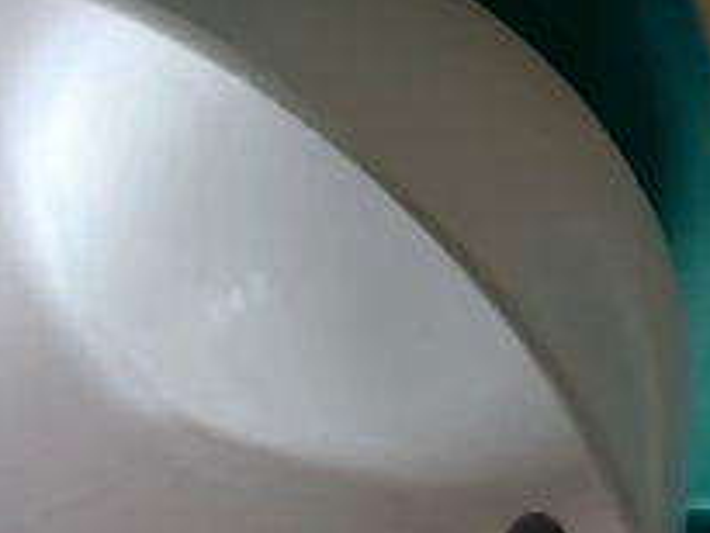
> What's the 3D distance the surface at (77, 455) to the surface at (368, 250)? [mm]
47 millimeters
> How far off is the surface at (174, 171) from the surface at (164, 482)? [mm]
43 millimeters
> What depth does the camera see the surface at (133, 316) at? [mm]
163 millimeters
> Depth reading at the surface at (368, 250)? [mm]
149 millimeters
> Depth of the surface at (164, 482) from the viewer? [mm]
163 millimeters
> From where this photo was taken, how far away is the surface at (129, 500)? [mm]
162 millimeters
> What's the spatial distance between the surface at (129, 500) and the surface at (303, 337)? [mm]
31 millimeters
> Distance of the surface at (174, 171) from the lens? [mm]
151 millimeters
